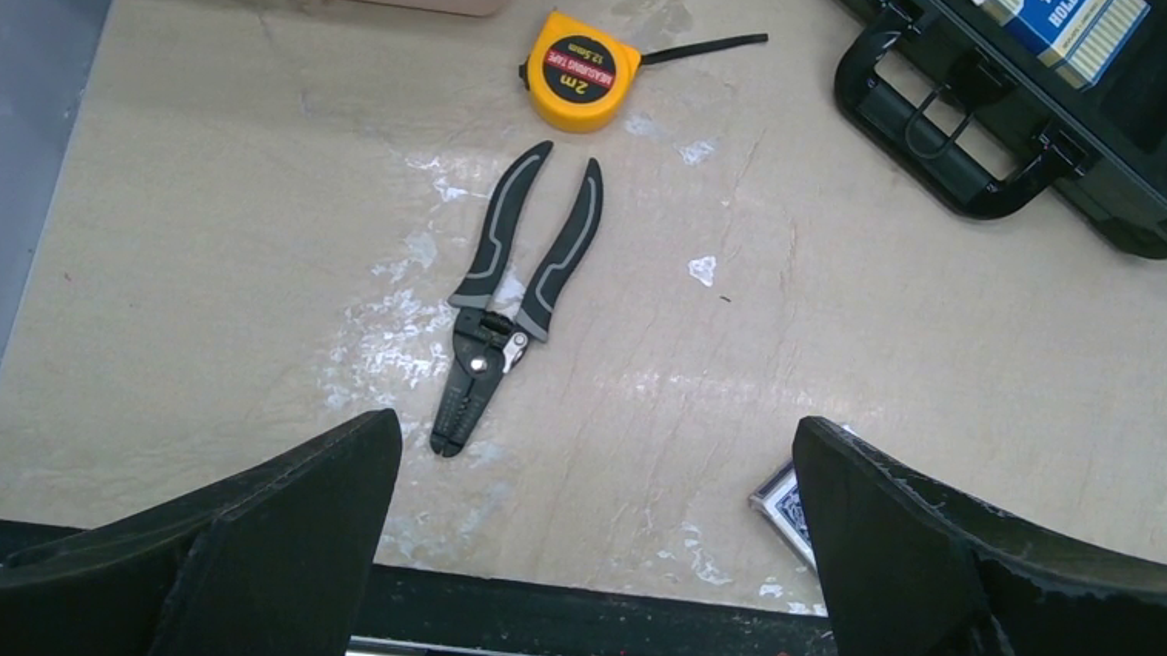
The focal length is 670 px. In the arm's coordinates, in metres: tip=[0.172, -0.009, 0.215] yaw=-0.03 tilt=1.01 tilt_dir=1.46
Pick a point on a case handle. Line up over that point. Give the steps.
Case handle: at (981, 196)
Spot straight below the gripper: (558, 425)
Gap right in the picture: about 0.243 m
Gap up in the picture: about 0.135 m
Picture right, in the arm's axes = (cos(yaw), sin(yaw)) = (cos(-0.03), sin(-0.03)) = (1.000, -0.030)
Picture up, in the arm's axes = (-sin(yaw), cos(yaw)) = (0.030, 1.000)
Move = gap right * picture right + gap up * picture up = 0.243 * (1.000, -0.030) + 0.135 * (0.030, 1.000) = (0.247, 0.128) m
Target = tip + move = (0.172, -0.009) + (0.247, 0.128) = (0.419, 0.119) m
Length of the move = sqrt(0.247^2 + 0.128^2) = 0.278 m
Already lined up (within 0.02 m)? 0.278 >= 0.02, so no
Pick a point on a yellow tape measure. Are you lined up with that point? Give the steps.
Yellow tape measure: at (581, 66)
Spot straight below the gripper: (558, 425)
Gap right in the picture: about 0.005 m
Gap up in the picture: about 0.194 m
Picture right, in the arm's axes = (cos(yaw), sin(yaw)) = (cos(-0.03), sin(-0.03)) = (1.000, -0.030)
Picture up, in the arm's axes = (-sin(yaw), cos(yaw)) = (0.030, 1.000)
Move = gap right * picture right + gap up * picture up = 0.005 * (1.000, -0.030) + 0.194 * (0.030, 1.000) = (0.011, 0.194) m
Target = tip + move = (0.172, -0.009) + (0.011, 0.194) = (0.183, 0.185) m
Length of the move = sqrt(0.011^2 + 0.194^2) = 0.194 m
Lined up (within 0.02 m)? 0.194 >= 0.02, so no
